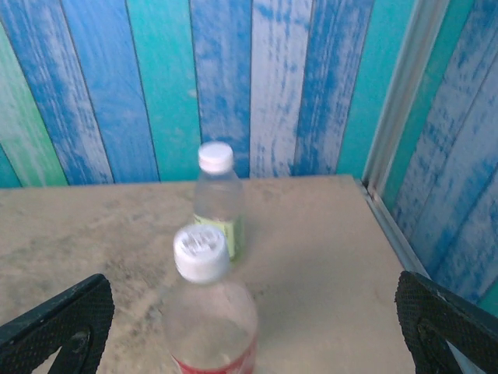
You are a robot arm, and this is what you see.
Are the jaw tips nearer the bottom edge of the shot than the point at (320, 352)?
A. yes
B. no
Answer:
B.
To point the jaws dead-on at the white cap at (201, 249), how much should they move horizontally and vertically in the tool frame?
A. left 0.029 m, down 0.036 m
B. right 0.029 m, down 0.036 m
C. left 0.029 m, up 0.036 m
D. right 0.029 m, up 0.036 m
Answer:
A.
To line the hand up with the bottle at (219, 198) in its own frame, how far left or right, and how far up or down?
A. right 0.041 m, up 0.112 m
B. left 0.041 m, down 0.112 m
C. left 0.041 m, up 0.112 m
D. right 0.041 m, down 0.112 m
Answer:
B.
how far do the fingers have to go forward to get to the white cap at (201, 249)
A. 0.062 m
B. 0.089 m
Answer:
A.
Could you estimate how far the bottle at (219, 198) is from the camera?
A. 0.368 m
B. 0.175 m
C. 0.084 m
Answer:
A.
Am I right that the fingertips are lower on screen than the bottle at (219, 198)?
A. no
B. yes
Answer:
B.
